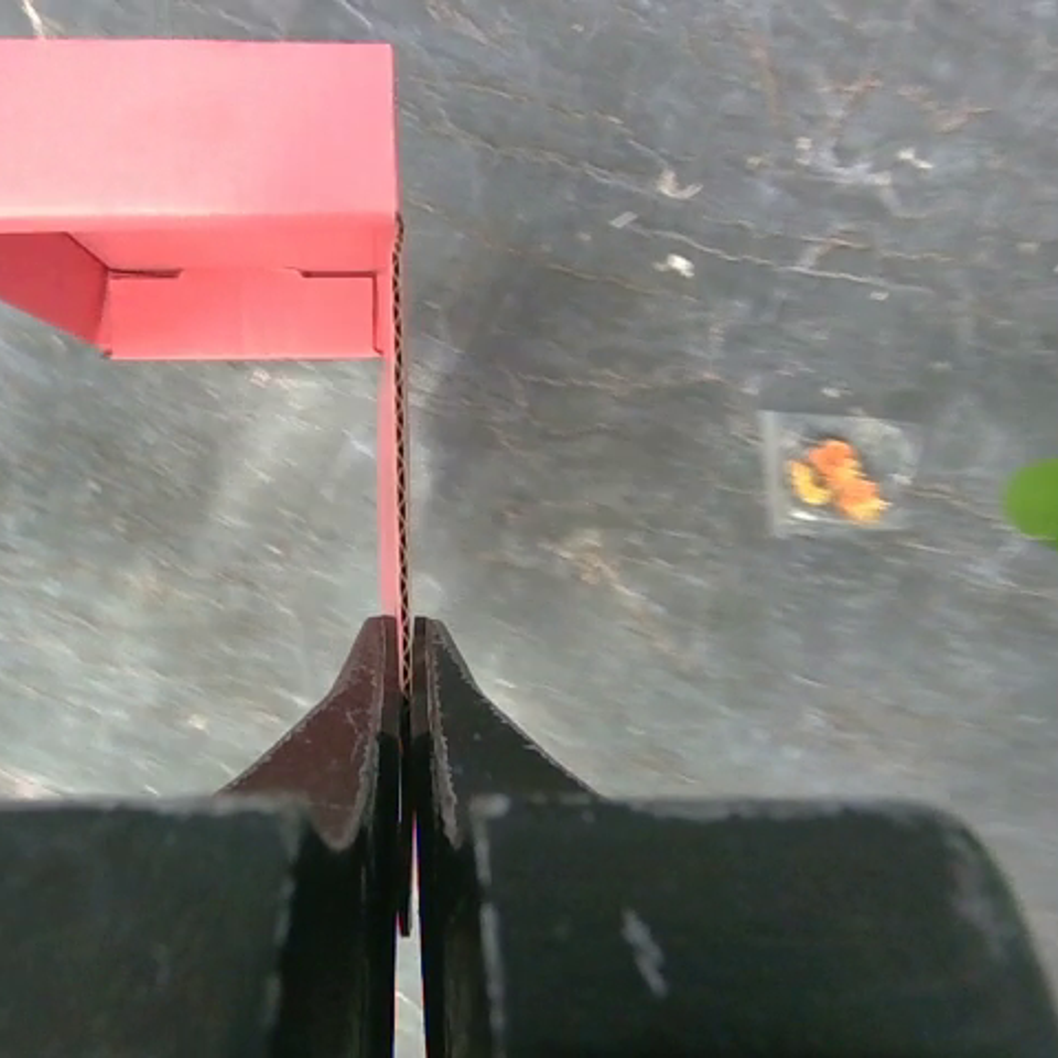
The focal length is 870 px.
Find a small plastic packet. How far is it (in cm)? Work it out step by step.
Location: (840, 472)
Endpoints: (765, 473), (913, 473)
Apparent size = 913 − 765 = 148 px
Actual size ≈ 4.6 cm
Depth = focal length × actual size ÷ apparent size = 870 × 4.6 ÷ 148 = 27.0 cm
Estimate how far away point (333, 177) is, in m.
0.12
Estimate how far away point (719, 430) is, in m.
0.28
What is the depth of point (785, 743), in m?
0.30
